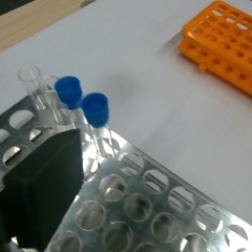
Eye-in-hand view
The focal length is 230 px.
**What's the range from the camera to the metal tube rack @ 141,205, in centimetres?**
16.3 centimetres

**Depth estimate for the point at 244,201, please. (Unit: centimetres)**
23.9 centimetres

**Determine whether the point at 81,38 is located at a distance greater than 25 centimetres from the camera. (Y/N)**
Y

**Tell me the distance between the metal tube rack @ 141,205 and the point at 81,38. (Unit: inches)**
11.4 inches

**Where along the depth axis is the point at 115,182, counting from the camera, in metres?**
0.171 metres

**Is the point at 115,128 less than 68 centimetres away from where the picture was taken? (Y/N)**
Y

